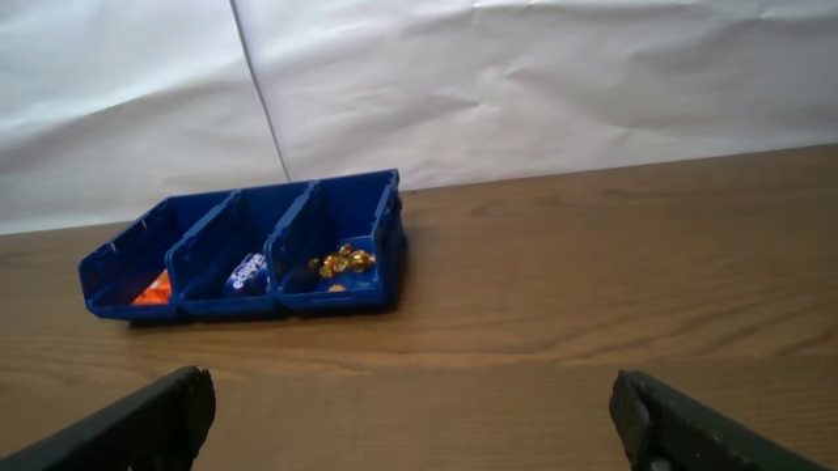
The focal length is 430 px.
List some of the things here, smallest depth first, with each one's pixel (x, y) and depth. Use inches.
blue plastic bin: [200, 238]; 16.8 in
blue snack packet: [250, 278]; 16.9 in
orange snack packet: [159, 291]; 17.7 in

